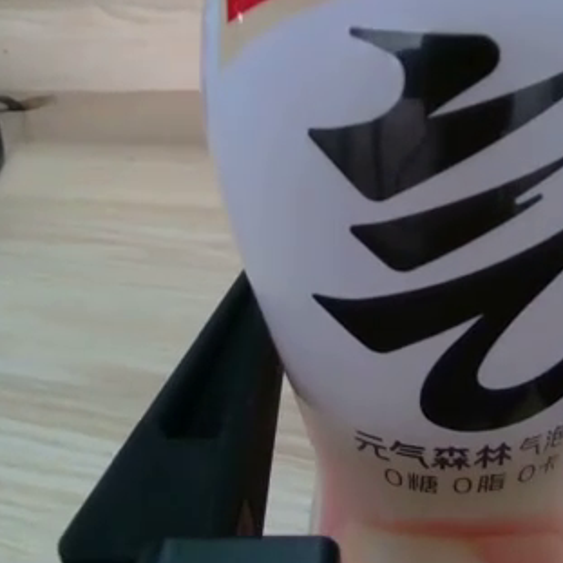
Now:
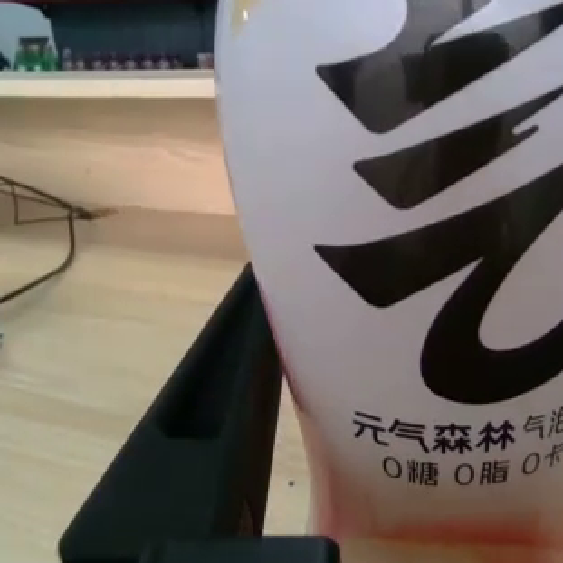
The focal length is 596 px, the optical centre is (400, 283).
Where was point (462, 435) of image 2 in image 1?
moved
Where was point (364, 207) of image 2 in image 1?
moved
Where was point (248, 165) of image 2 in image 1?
moved
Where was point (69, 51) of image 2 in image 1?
out of view
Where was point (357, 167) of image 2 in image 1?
moved
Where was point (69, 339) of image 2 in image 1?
[4, 277]
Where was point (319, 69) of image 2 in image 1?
moved
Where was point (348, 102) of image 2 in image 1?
moved
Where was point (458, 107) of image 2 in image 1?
moved
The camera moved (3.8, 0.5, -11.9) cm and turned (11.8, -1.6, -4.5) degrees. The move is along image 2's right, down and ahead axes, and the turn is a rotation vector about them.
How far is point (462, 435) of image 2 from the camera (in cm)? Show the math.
Match in image 1: it moved, so can't triangulate
Depth by eye ≈ 8.7 cm
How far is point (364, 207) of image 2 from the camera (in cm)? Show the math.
Match in image 1: it moved, so can't triangulate
Depth by eye ≈ 7.1 cm
